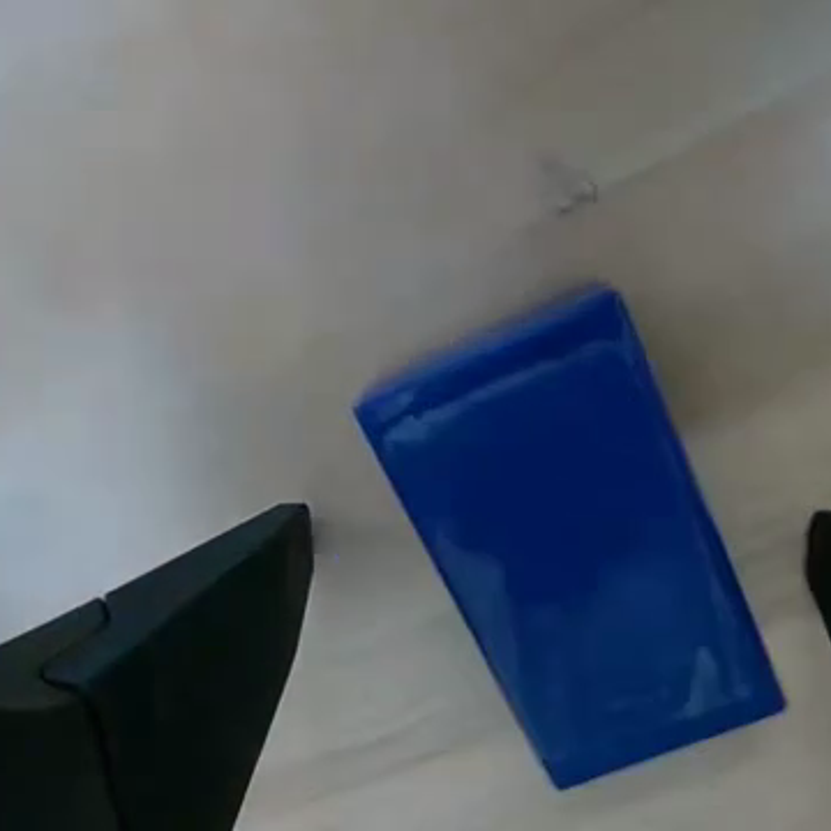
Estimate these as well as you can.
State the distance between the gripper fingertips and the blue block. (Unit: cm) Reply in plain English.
1.9 centimetres away.

